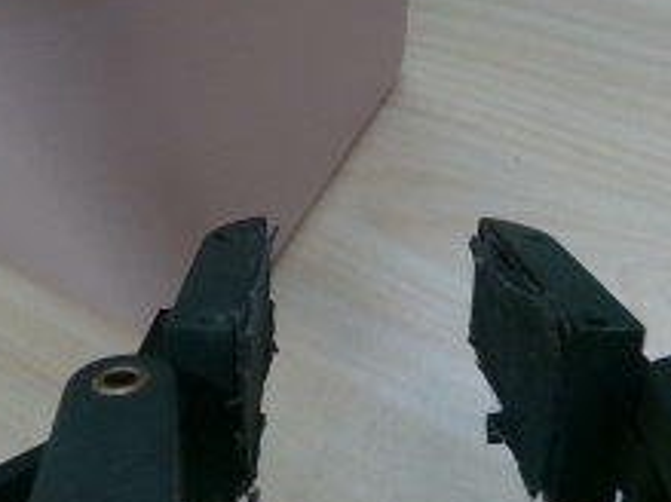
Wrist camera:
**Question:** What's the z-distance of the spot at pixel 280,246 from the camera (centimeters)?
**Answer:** 20.7 centimeters

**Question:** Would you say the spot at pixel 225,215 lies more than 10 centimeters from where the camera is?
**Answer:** yes

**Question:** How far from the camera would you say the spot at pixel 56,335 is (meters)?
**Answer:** 0.196 meters

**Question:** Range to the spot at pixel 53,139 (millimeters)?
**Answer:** 122 millimeters

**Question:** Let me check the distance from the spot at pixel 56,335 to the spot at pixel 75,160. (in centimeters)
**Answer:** 8.7 centimeters

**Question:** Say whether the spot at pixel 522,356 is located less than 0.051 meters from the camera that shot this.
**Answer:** no

